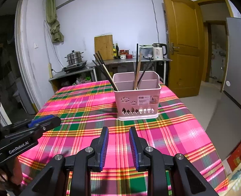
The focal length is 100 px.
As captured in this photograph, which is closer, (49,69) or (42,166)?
(42,166)

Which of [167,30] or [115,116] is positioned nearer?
[115,116]

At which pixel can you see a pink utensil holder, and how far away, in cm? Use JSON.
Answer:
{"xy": [137, 101], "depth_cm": 31.4}

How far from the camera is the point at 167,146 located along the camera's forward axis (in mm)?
235

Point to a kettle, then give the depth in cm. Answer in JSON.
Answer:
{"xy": [158, 51], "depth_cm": 122.6}

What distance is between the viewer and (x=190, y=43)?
3.978ft

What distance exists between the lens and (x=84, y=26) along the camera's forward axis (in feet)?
4.503

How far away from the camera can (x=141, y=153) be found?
73 mm

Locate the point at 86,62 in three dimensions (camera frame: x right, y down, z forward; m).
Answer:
(-0.593, -0.648, 1.686)

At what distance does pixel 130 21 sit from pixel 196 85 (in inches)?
67.35

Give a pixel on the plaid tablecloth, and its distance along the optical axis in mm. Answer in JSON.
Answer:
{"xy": [85, 109], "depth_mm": 431}

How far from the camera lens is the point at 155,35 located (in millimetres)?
1494

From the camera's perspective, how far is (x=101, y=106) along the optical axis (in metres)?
0.435

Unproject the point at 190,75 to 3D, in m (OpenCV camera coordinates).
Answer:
(1.248, -0.427, 1.494)

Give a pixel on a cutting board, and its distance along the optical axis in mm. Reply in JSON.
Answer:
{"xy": [104, 47], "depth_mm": 1546}

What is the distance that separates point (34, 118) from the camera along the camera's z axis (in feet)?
1.303

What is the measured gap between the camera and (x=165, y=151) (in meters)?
0.221

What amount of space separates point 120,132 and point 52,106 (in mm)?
438

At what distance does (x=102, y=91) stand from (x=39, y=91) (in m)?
1.165

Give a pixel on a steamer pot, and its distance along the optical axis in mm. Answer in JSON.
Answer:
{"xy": [75, 59], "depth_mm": 1350}

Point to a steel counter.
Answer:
(134, 60)

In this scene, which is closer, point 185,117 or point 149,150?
point 149,150

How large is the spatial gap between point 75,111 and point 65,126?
9.4 centimetres
